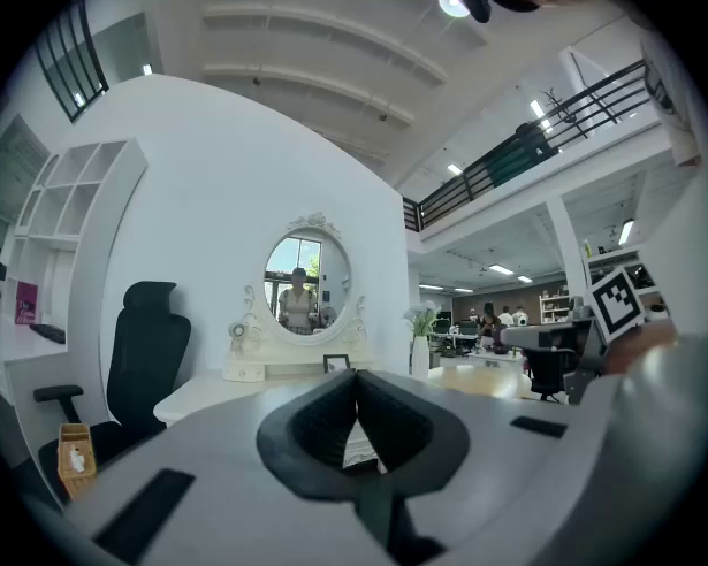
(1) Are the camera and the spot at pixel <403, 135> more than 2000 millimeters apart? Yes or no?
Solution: yes
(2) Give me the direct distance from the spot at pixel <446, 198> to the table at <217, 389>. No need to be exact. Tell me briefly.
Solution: 4272 millimeters
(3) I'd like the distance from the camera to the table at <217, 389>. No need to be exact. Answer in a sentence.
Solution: I'd say 460 millimeters.
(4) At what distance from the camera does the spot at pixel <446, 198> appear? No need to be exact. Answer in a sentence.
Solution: That's 3215 millimeters.
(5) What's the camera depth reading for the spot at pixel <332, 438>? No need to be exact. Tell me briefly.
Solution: Somewhere near 75 millimeters.
